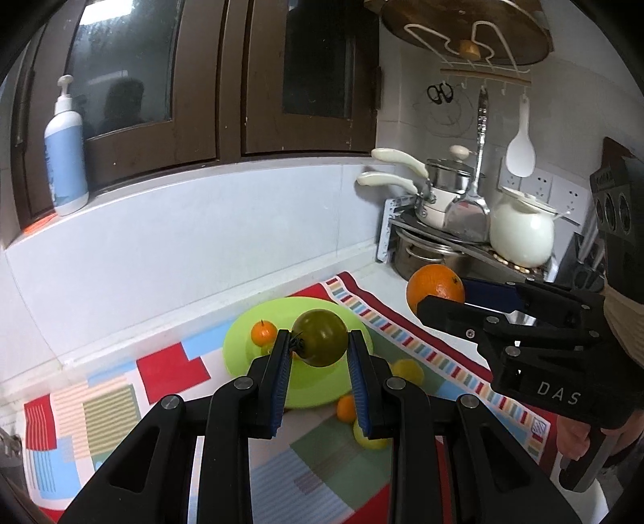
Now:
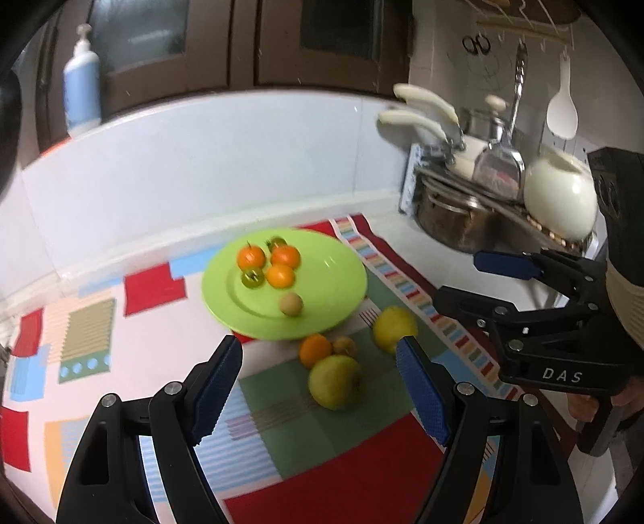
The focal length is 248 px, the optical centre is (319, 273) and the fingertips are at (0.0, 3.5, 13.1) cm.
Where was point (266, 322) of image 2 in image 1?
[296, 390]
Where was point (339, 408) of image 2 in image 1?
[385, 447]
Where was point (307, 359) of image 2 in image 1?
[346, 414]
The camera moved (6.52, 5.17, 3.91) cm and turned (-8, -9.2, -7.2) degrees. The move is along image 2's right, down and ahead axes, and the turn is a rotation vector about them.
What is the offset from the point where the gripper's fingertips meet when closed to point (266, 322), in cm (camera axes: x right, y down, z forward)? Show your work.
In image 1: (296, 390)
Lens distortion: small
Corrected for the turn = (296, 390) rotated by (8, 9.2, 7.2) degrees = (324, 348)
Disparity in x = 324 − 266 = 58 px
Pixels from centre = 324 − 319 = 5 px
Depth = (focal length × move right − pixels from centre × move ahead) / disparity = (248 × 6.52 − 5 × 3.91) / 58 = (1616.96 − 19.55) / 58 = 1597.41 / 58 = 27.5 cm
Right of the camera ≈ -6.0 cm
Down from the camera ≈ 5.6 cm
Offset = (right, down, depth) − fingertips = (-6.0, 5.6, 27.5) − (0.0, 3.5, 13.1) = (-6.0, 2.1, 14.4) cm
Between the fingers? no
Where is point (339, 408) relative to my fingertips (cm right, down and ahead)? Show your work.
In image 1: (385, 447)
Lens distortion: too large to triangulate
Depth by eye ≈ 18.6 cm
Right of the camera ≈ 1.7 cm
Down from the camera ≈ 11.4 cm
Offset = (right, down, depth) − fingertips = (1.7, 11.4, 18.6) − (0.0, 3.5, 13.1) = (1.7, 7.9, 5.5) cm
Between the fingers? no
